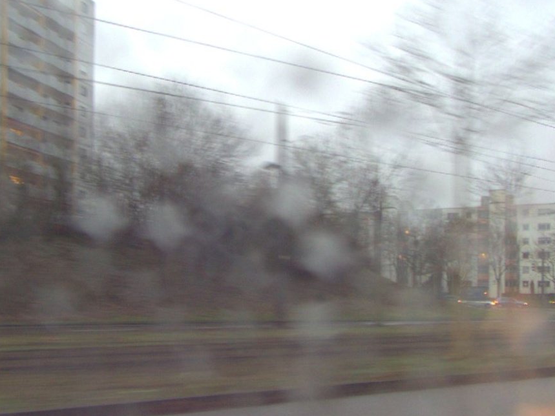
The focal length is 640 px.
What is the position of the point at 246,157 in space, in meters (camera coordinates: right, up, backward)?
(-1.61, 2.37, -32.28)

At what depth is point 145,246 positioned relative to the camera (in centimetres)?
4148

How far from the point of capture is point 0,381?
24.8ft

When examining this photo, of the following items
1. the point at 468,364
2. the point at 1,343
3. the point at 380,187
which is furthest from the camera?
the point at 380,187

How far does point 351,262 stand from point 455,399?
147 ft

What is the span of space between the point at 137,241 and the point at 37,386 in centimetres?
3521

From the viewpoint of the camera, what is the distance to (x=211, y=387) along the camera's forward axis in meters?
7.76

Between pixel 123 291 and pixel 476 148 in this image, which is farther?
pixel 123 291

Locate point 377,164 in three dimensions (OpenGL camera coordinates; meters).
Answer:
(4.22, 1.76, -28.71)

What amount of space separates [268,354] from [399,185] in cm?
1935

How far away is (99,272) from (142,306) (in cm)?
438

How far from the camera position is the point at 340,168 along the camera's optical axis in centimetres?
2902

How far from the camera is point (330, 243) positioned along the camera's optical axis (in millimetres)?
53069

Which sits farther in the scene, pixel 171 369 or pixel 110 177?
pixel 110 177

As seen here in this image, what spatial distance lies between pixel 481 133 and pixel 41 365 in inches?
351

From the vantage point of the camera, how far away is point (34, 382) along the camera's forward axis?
24.2ft

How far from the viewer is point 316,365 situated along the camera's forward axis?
9445mm

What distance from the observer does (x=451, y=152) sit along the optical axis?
1314 centimetres

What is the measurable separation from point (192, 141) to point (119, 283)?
1520 centimetres

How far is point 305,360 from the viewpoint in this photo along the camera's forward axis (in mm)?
10788

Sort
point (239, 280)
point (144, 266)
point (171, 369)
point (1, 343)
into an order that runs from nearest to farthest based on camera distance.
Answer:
point (171, 369), point (1, 343), point (144, 266), point (239, 280)

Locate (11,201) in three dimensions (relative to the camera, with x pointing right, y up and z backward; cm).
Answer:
(-1574, 47, -3618)
